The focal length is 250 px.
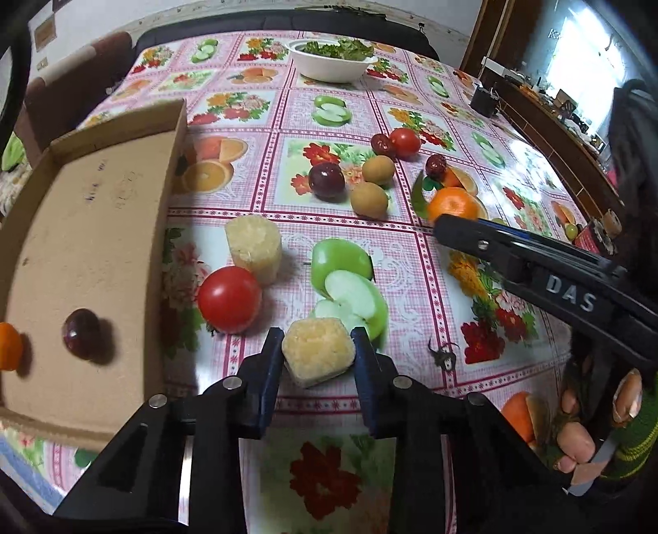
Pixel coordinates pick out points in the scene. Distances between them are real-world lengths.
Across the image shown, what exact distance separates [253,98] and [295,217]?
0.701 feet

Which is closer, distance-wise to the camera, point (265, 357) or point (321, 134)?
point (265, 357)

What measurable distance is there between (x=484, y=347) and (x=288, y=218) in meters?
0.164

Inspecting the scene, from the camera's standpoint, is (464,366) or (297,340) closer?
(297,340)

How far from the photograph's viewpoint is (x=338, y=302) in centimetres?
14.7

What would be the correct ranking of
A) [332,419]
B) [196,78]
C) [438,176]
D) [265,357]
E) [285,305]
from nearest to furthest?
1. [265,357]
2. [332,419]
3. [285,305]
4. [438,176]
5. [196,78]

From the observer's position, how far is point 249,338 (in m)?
0.130

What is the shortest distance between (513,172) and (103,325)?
485mm

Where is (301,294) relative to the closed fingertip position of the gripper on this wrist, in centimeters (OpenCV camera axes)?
(-0.8, -2.0, 1.7)

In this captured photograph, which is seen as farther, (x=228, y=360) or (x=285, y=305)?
(x=285, y=305)

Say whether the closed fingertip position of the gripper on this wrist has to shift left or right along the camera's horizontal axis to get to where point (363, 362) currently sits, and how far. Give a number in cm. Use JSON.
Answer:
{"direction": "right", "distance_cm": 1.8}

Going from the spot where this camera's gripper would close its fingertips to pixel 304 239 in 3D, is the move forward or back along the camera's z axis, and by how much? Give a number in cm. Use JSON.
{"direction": "forward", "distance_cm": 3.7}

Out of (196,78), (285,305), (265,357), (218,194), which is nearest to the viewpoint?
(265,357)

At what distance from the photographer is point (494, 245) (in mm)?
87

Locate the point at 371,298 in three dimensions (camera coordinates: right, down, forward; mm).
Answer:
(33, 18, 150)

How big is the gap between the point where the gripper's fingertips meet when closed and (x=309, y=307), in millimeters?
19

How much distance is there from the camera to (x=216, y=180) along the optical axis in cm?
18.7

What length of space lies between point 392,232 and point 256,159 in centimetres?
13.2

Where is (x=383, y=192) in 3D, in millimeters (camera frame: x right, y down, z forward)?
(47, -55, 171)

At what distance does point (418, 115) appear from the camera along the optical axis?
0.297 m

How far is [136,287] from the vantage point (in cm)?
12.7

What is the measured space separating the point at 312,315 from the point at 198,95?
13.42 inches

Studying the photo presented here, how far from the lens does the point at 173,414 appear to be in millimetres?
61

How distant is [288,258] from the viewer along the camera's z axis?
0.158 metres

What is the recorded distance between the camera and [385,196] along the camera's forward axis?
17.2 cm

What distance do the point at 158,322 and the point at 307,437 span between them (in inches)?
3.76

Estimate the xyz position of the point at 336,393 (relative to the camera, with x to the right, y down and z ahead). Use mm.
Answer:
(10, 64, 119)
